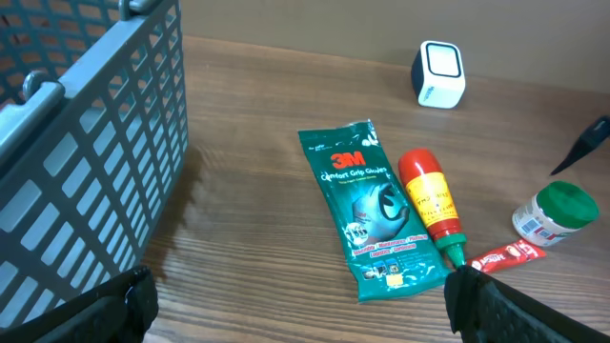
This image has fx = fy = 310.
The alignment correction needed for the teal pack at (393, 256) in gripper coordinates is 112 millimetres to the right and 201 millimetres down.
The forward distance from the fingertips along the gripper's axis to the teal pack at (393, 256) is 239 millimetres.
